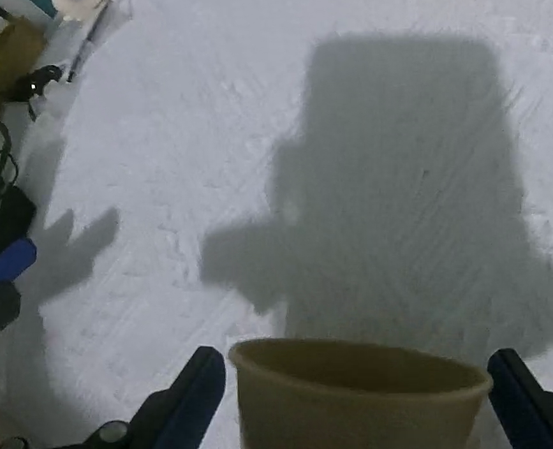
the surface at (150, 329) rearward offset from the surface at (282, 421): 4.4 inches
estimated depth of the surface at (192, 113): 9.0 inches
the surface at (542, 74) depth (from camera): 5.3 inches
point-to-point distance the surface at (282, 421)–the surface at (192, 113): 7.6 inches
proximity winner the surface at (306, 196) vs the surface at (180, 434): the surface at (180, 434)
